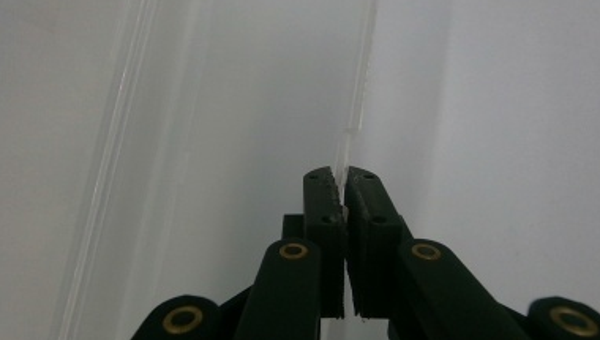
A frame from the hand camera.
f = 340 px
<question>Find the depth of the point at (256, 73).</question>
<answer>about 169 mm</answer>
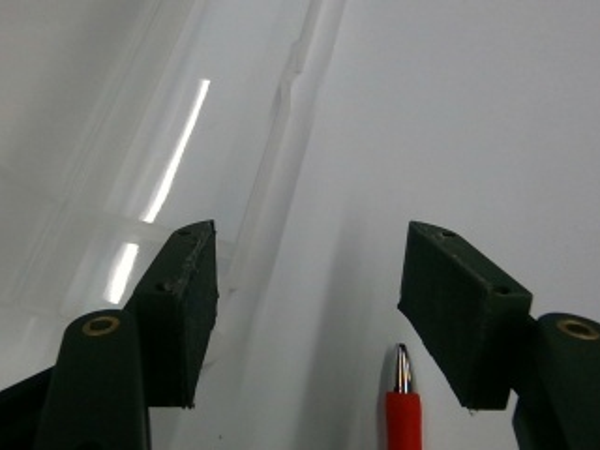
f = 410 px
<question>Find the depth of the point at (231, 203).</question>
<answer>about 174 mm</answer>
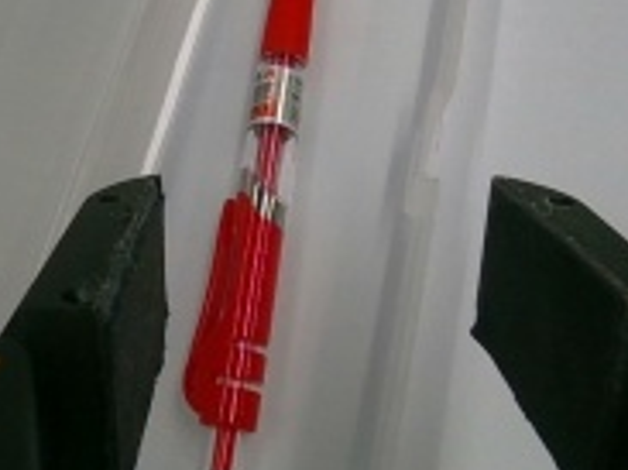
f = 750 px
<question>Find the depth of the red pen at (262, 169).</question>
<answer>about 167 mm</answer>
